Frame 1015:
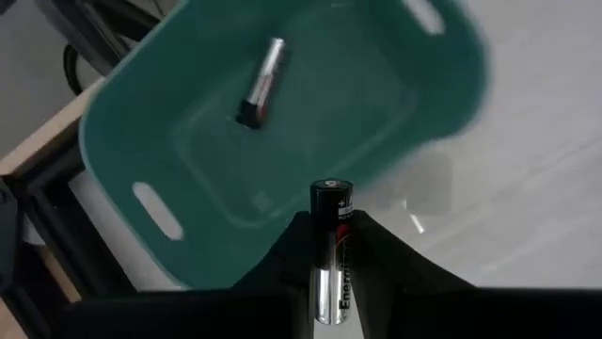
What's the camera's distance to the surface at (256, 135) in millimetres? 177 mm.
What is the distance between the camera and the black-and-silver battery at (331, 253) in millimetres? 93 mm.
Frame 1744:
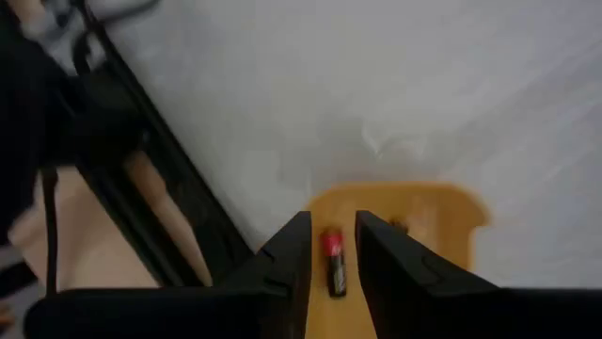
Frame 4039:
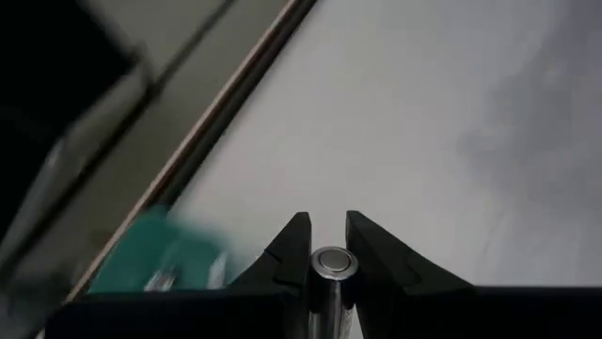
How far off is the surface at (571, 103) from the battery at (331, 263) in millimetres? 377 mm.
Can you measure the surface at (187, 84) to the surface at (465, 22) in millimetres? 1481 mm.
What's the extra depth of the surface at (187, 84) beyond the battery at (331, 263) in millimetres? 1506 mm.
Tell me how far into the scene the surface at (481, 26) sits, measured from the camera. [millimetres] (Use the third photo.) 380 mm.
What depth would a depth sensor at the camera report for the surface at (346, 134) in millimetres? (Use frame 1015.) 170 mm.
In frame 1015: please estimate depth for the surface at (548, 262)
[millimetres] 163 mm.
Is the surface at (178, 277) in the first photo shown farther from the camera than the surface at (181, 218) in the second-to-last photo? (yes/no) No.
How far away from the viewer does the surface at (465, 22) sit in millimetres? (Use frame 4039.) 386 mm.
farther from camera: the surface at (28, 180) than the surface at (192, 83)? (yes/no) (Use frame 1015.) Yes.
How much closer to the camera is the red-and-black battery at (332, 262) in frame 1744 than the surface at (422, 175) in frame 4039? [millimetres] 96 mm.
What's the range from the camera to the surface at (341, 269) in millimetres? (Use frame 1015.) 94 mm.
